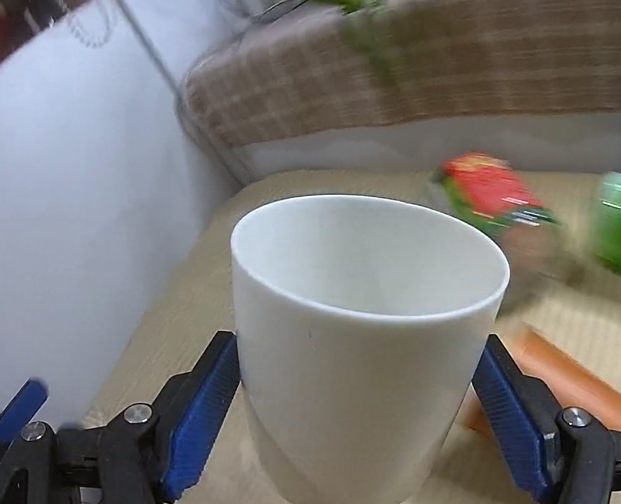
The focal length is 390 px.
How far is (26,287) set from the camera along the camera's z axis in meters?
0.420

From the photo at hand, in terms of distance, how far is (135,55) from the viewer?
0.501 metres

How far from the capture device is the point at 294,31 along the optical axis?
0.396 m

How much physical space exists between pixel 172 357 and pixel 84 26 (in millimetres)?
473

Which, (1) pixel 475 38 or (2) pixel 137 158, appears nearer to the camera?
(1) pixel 475 38

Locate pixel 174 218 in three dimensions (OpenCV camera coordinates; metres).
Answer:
(-0.219, -0.051, 0.598)

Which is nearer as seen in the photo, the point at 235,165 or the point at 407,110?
the point at 407,110

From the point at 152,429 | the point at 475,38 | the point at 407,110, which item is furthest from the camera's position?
the point at 407,110

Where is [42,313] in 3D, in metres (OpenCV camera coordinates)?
(-0.371, 0.088, 0.439)

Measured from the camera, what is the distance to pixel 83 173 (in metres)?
0.475

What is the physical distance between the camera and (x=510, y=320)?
26.2 centimetres

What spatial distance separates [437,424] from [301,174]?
492mm

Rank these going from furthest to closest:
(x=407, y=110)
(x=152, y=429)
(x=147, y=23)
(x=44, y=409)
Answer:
1. (x=147, y=23)
2. (x=44, y=409)
3. (x=407, y=110)
4. (x=152, y=429)

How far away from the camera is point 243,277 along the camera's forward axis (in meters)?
0.092

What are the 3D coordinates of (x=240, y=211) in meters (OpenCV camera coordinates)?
(-0.105, -0.059, 0.575)

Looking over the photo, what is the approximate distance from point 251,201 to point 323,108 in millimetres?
192

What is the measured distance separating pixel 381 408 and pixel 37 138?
1.767 feet

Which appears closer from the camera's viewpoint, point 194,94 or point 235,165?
point 194,94

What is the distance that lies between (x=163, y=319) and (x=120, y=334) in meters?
0.125

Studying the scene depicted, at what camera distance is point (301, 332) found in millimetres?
82

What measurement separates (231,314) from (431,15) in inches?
14.28

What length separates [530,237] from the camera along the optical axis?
22.0 centimetres

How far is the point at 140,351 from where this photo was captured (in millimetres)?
451
